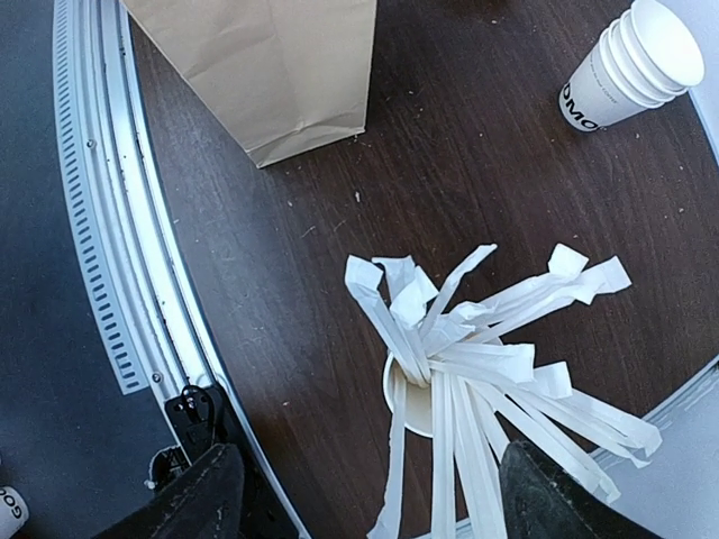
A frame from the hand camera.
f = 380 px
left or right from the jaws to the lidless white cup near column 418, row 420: right
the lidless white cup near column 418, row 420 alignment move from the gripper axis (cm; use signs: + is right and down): (3.4, 10.6)
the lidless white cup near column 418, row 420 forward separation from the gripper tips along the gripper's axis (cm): 11.8
